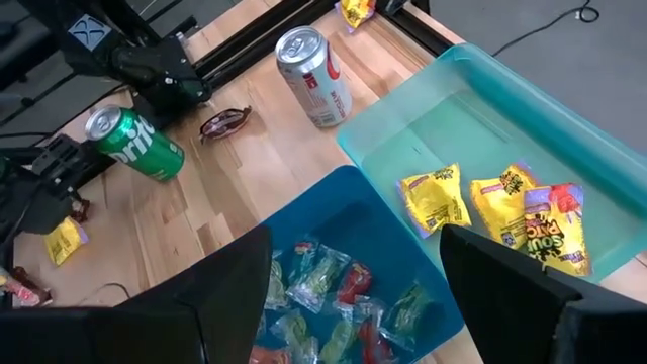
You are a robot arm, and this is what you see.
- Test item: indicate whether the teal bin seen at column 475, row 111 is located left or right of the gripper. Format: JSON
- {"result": "right"}
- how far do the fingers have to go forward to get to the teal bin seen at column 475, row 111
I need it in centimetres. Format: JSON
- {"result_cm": 30.6}
